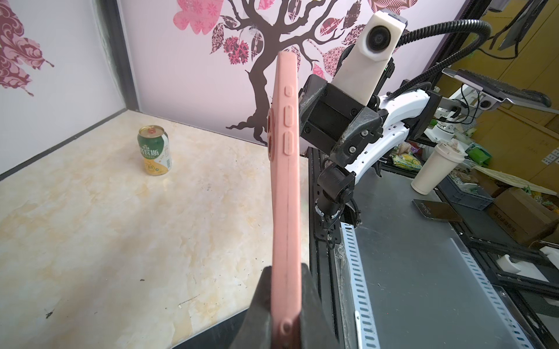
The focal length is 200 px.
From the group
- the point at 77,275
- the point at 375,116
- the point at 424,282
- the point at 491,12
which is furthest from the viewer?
the point at 491,12

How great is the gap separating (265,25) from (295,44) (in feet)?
0.370

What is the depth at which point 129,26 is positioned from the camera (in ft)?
2.202

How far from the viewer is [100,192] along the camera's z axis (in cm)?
46.2

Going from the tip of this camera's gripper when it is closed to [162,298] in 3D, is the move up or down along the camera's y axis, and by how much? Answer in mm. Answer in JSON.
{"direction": "down", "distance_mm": 164}

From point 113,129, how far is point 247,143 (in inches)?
17.26

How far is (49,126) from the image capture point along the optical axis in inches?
21.49

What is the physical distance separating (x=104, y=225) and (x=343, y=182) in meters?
0.528

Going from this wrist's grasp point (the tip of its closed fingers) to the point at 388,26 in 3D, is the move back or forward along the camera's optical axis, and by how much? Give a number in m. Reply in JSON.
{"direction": "forward", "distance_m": 0.081}

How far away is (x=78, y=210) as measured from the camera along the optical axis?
0.418m

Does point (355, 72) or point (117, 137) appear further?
point (117, 137)

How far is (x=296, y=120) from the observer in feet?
0.295

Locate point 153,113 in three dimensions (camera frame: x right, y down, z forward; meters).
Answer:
(-0.543, -0.213, 0.829)

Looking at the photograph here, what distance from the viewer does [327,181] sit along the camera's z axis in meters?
0.485

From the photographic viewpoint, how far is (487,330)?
1.410ft

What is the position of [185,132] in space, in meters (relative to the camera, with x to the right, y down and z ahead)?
(-0.354, -0.121, 0.724)

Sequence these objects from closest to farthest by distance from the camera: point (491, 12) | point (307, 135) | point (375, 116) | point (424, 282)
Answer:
point (375, 116) → point (307, 135) → point (424, 282) → point (491, 12)

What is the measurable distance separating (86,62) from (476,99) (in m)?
1.300

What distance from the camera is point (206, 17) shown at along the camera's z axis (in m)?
0.634

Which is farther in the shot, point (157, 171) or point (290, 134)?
point (157, 171)

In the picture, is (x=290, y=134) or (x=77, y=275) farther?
(x=77, y=275)

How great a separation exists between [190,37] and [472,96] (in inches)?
39.12

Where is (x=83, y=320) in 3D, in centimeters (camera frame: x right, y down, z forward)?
(-30.2, 22.0, 29.8)

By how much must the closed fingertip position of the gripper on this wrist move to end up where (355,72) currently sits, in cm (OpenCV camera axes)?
(8.2, -15.0, 12.4)

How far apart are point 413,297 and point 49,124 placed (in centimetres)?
103.1

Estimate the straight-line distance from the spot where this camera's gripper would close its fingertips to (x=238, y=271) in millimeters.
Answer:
354

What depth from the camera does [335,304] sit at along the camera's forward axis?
39.7cm
